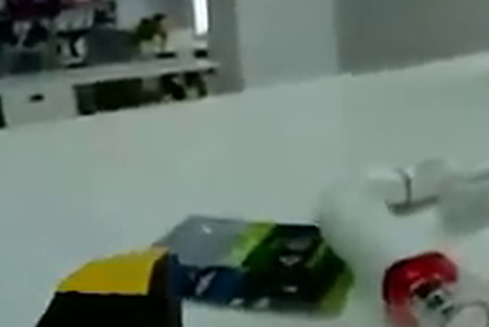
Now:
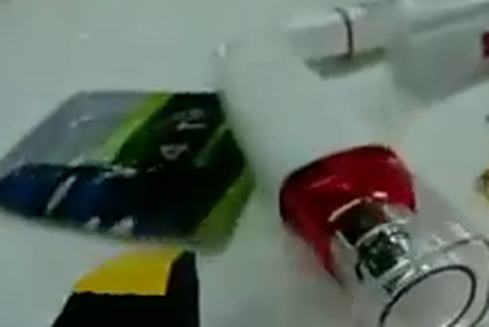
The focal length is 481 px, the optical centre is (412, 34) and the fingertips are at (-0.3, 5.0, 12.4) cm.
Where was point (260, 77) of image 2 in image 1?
[358, 212]
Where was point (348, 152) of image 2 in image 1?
[422, 251]
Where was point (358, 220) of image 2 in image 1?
[427, 288]
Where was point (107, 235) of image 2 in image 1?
[244, 308]
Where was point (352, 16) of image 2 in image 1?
[410, 175]
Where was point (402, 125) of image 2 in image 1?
[450, 243]
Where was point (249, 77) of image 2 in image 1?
[350, 212]
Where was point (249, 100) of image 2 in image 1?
[352, 225]
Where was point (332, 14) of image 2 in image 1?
[394, 173]
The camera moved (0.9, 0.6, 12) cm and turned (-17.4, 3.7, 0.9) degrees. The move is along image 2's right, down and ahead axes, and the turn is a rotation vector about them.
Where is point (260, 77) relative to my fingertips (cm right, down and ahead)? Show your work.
In image 1: (358, 212)
Lens distortion: large, but it mostly cancels out here
With the camera's turn undone = (358, 212) rotated by (17.4, -3.7, -0.9) degrees = (332, 60)
Disparity in x = 332 - 260 = 72 px
Pixels from centre = 332 - 412 = -80 px
Depth = (focal length * move right - pixels from centre * move ahead) / disparity = (481 * 0.9 - (-80) * 12) / 72 = (432.9 - (-960)) / 72 = 1392.9 / 72 = 19.3 cm
Right of the camera ≈ -6.3 cm
Down from the camera ≈ 1.8 cm
Offset = (right, down, depth) - fingertips = (-6.3, 1.8, 19.3) - (-0.3, 5.0, 12.4) = (-6.0, -3.2, 6.9) cm
Between the fingers? no
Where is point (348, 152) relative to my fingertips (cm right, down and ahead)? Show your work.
In image 1: (422, 251)
Lens distortion: too large to triangulate
Estimated depth ≈ 13.6 cm
Right of the camera = (x - centre x) * depth / focal length = (348 - 412) * 13.6 / 481 = -1.8 cm
Down from the camera = (y - centre y) * depth / focal length = (152 - 34) * 13.6 / 481 = 3.3 cm
Offset = (right, down, depth) - fingertips = (-1.8, 3.3, 13.6) - (-0.3, 5.0, 12.4) = (-1.5, -1.7, 1.2) cm
Between the fingers? maybe
